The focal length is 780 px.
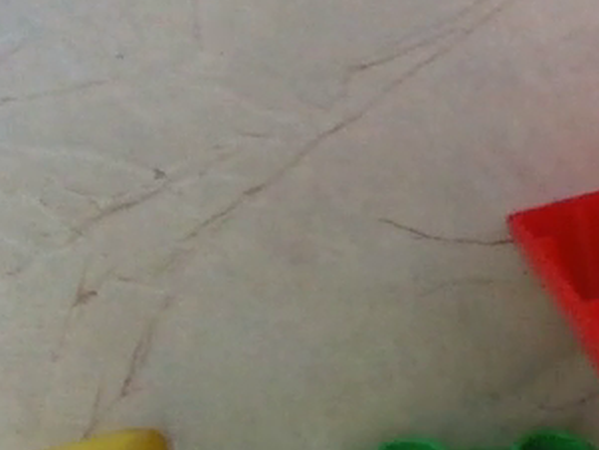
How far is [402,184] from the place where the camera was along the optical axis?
0.279ft

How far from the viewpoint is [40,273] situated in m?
0.090

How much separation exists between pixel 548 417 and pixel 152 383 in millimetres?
47

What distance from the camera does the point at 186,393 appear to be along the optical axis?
0.308ft

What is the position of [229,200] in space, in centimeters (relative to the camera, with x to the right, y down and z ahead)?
(-0.7, -0.3, 8.6)

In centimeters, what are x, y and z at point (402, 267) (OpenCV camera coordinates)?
(1.2, 0.5, 8.8)

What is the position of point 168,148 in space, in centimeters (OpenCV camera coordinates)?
(-1.4, -0.8, 8.5)

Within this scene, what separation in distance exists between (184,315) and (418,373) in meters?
0.028

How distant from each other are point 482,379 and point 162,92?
49 millimetres

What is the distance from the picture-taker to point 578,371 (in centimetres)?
9.2

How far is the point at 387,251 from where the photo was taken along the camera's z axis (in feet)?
0.287

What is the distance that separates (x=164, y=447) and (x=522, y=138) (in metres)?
0.054

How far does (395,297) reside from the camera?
0.089 metres

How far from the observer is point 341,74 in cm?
8.1

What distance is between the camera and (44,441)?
0.096 m

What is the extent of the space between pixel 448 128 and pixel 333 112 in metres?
0.013

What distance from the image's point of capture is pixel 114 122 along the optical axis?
3.30 inches

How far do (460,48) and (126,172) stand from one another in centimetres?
3.8
